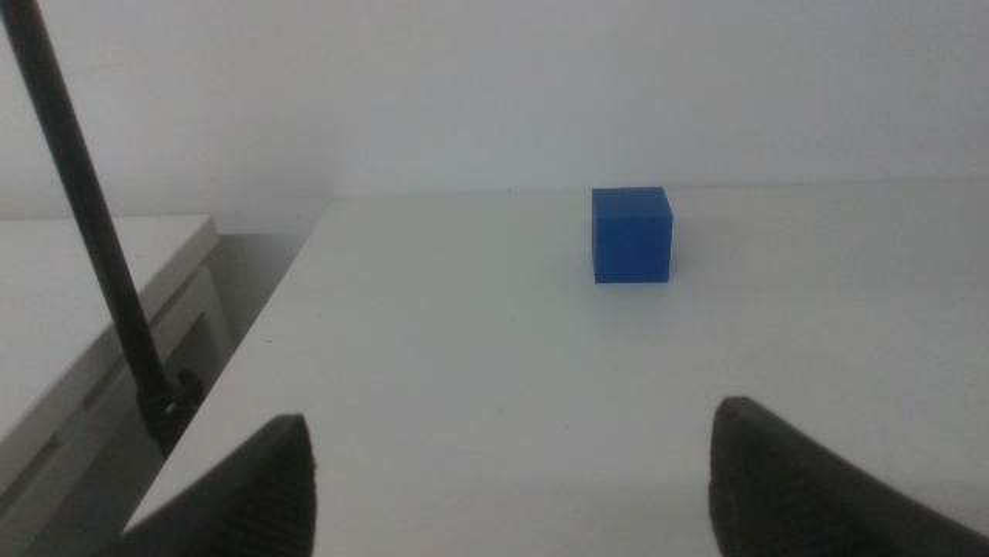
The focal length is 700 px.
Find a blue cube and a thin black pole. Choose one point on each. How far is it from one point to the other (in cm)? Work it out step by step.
Blue cube: pixel (629, 209), depth ≈ 45.9 cm
Thin black pole: pixel (166, 404), depth ≈ 46.8 cm
Difference in the image plane ≈ 33.4 cm
Depth difference = 46.8 - 45.9 = 0.9 cm
Straight-line distance = √(difference in the image plane² + depth difference²) = √(33.4² + 0.9²) = 33.4 cm
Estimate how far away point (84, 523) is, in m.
0.457
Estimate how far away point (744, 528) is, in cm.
10.5
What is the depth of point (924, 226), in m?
0.528
